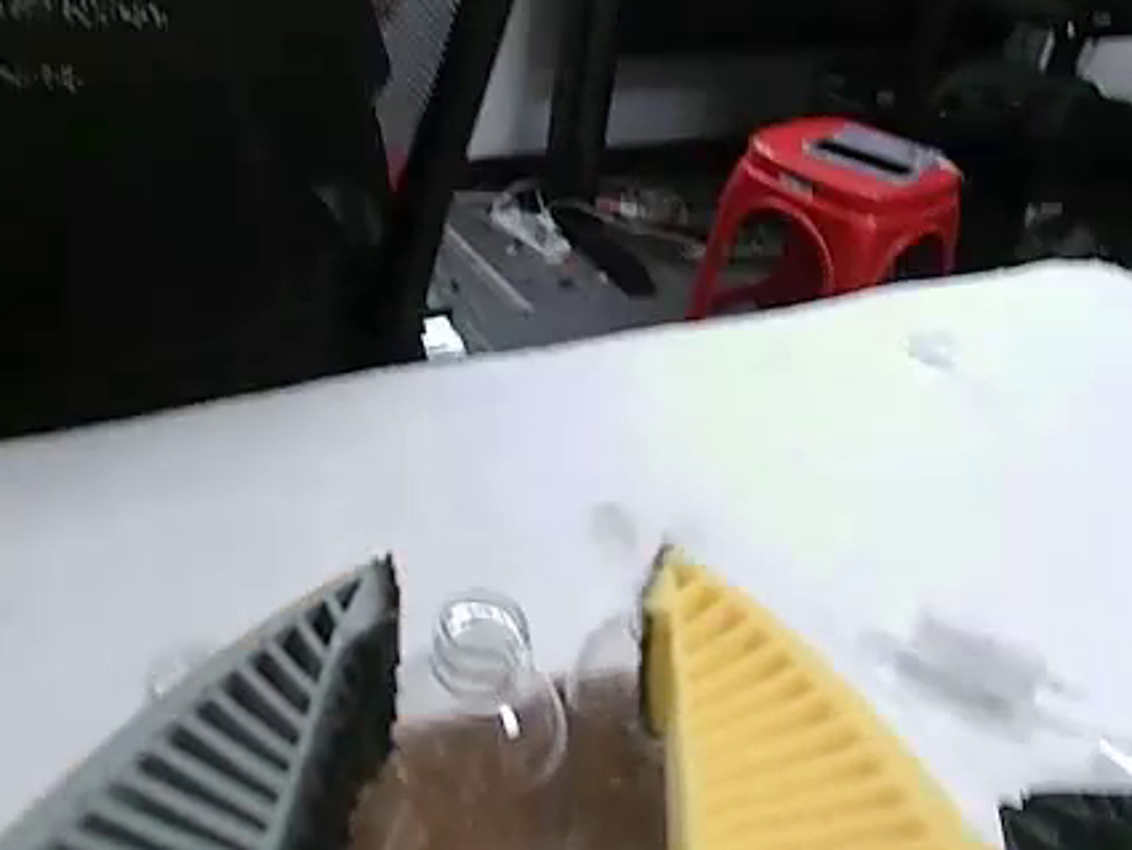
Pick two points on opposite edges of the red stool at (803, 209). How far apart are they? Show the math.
Actual size ≈ 33.3 cm
Edge pixels: (714, 227), (960, 179)
Size in the image = √((960 − 714)² + (227 − 179)²) = 251 px
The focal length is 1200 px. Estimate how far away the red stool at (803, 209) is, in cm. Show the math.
Depth = focal length × actual size ÷ size in the image = 1200 × 33.3 ÷ 251 = 159.2 cm
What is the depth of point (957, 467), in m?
0.504
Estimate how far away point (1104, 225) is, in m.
1.672
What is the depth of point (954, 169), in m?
1.621
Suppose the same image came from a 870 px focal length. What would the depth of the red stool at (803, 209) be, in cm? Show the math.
Depth = focal length × actual size ÷ size in the image = 870 × 33.3 ÷ 251 = 115.4 cm
